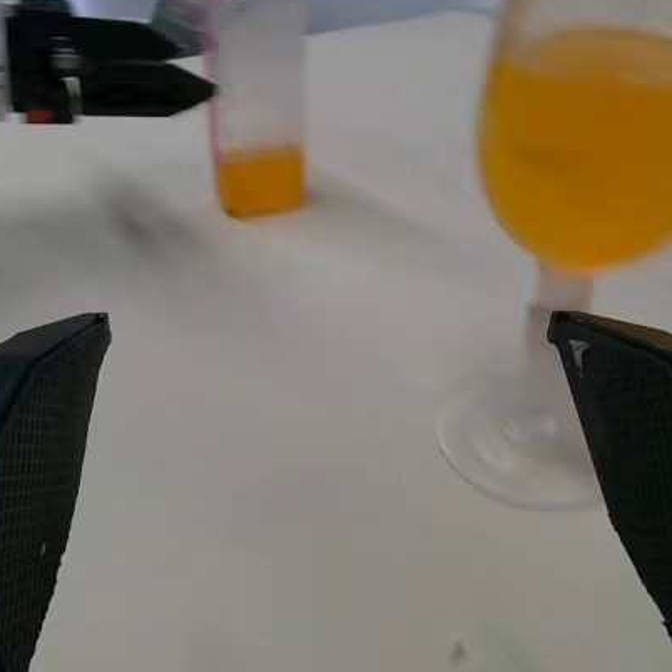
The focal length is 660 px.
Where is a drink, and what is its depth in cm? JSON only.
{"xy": [567, 194], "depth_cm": 17.0}
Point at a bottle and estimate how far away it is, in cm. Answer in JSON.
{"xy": [256, 24], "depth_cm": 34.3}
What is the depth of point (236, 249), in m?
0.369
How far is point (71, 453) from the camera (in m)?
0.085
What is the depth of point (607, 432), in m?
0.088
